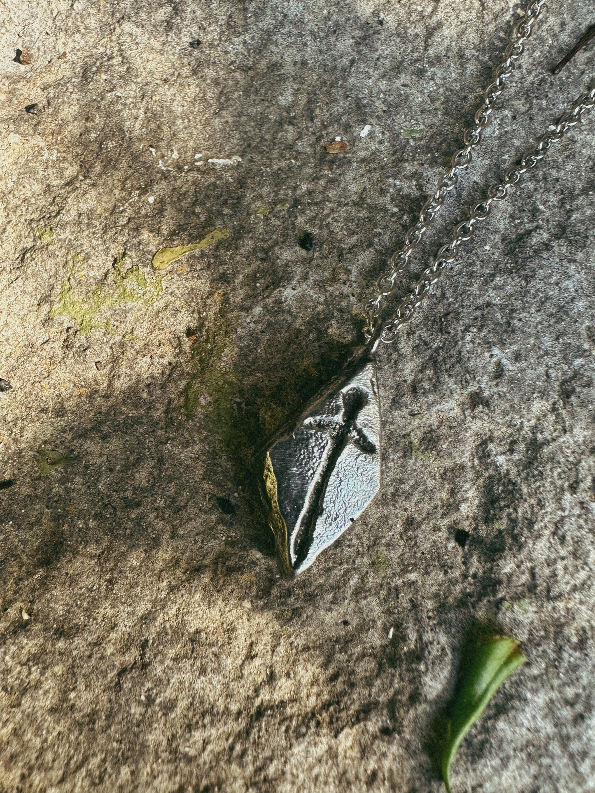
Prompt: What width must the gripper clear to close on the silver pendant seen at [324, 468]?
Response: 1.6 cm, roughly.

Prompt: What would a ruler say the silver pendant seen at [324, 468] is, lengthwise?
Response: It's 3.1 cm long.

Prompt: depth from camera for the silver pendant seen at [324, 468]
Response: Estimated at 9.6 cm.

